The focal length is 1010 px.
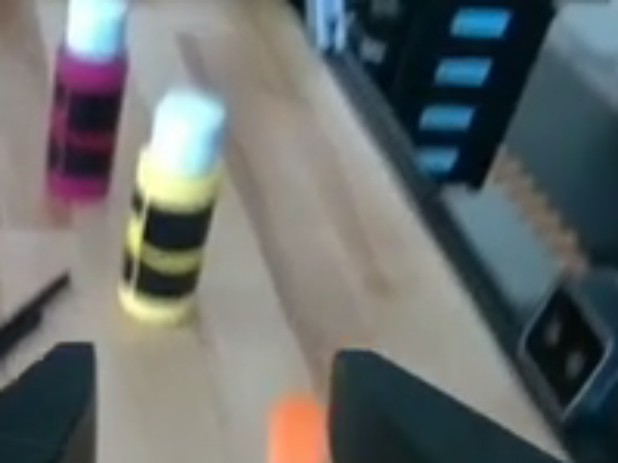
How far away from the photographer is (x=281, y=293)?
0.467 meters

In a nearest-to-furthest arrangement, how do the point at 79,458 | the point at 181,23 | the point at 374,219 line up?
the point at 79,458, the point at 374,219, the point at 181,23

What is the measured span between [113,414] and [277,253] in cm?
13.9

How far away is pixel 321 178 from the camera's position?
0.554 metres

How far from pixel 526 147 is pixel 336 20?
1.868 m

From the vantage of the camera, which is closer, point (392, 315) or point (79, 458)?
point (79, 458)

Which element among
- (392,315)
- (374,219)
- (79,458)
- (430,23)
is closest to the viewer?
(79,458)

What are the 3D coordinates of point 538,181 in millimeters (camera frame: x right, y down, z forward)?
(497, -111, 2370)

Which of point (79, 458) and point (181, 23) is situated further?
point (181, 23)

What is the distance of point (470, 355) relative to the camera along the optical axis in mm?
463

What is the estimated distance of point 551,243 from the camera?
7.124ft

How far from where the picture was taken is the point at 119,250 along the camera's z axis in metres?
0.464

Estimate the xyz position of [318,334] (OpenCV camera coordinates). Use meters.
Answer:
(0.002, 0.045, 0.451)

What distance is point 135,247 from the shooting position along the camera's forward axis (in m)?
0.413

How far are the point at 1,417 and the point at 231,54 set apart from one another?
58.8cm

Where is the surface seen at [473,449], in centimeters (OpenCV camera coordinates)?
(1.3, 1.7, 8.3)

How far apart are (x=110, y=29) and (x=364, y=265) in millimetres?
166

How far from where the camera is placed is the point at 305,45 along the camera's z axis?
0.686 metres

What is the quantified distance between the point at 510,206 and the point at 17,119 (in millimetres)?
1823

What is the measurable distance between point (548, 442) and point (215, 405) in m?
0.136

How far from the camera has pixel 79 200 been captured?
0.487m

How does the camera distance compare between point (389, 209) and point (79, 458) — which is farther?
point (389, 209)

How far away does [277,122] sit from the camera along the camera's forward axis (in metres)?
0.595
